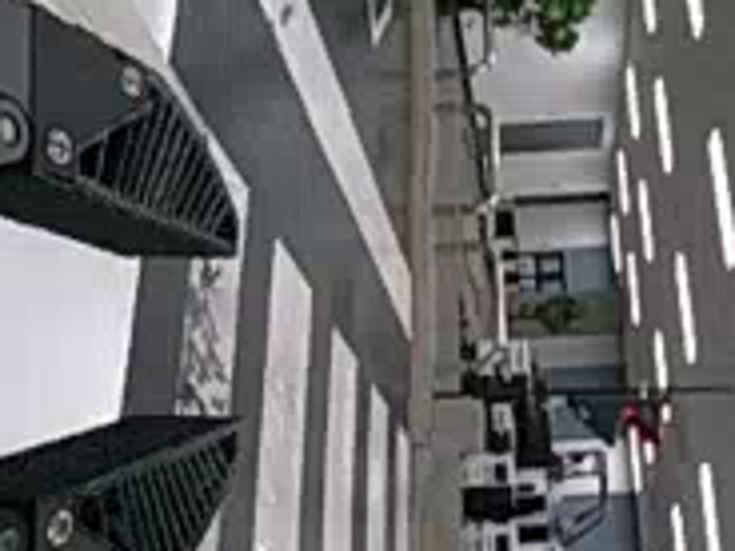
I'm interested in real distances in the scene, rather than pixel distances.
pixel (289, 13) to pixel (309, 313) dist - 4 feet
nearest pick (pixel (433, 541), pixel (309, 313)) - Pixel (309, 313)
distance from camera to pixel (289, 13) - 14 feet
farthest of pixel (373, 277) and pixel (285, 445) - Pixel (373, 277)
